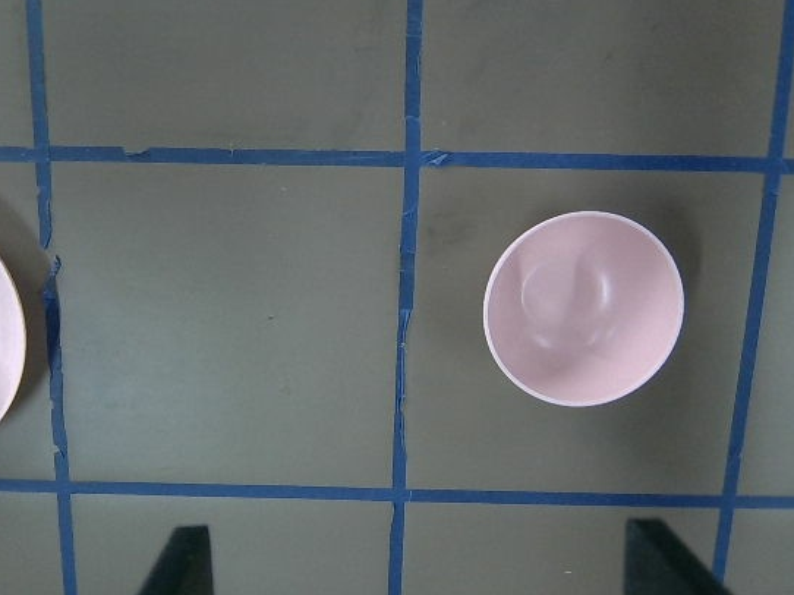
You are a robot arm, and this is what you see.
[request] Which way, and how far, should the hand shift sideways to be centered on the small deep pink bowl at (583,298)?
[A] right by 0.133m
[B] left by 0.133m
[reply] [A] right by 0.133m
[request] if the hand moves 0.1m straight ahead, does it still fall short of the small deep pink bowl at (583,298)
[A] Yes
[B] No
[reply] [A] Yes
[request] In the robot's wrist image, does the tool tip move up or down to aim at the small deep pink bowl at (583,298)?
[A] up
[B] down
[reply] [A] up
